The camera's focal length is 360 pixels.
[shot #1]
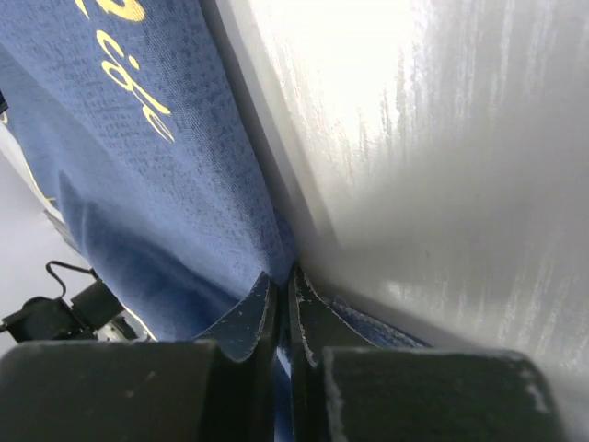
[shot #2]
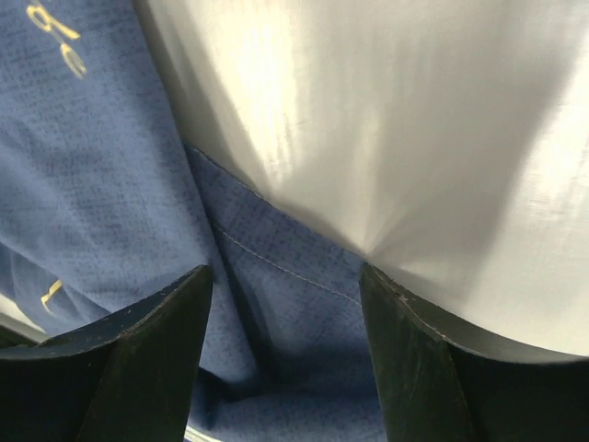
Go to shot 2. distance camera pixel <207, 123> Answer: 13.9 centimetres.
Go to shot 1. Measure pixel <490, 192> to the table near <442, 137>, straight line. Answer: 1.4 centimetres.
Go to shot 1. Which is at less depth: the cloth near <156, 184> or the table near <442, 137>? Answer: The table.
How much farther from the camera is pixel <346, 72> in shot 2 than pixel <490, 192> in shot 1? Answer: 3.8 centimetres.
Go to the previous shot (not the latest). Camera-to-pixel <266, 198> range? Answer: 11.9 centimetres.
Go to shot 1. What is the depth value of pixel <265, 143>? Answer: 10.6 centimetres.
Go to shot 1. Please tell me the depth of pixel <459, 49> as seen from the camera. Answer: 5.7 centimetres.
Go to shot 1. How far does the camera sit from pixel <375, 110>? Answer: 7.5 centimetres.
